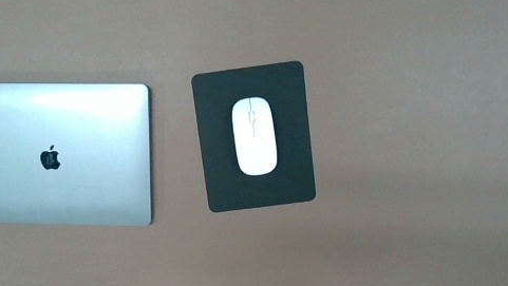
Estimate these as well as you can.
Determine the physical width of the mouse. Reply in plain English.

5.6 centimetres

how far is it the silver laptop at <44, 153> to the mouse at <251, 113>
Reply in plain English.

About 31.5 centimetres, straight-line.

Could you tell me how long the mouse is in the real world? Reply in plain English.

around 11.1 centimetres

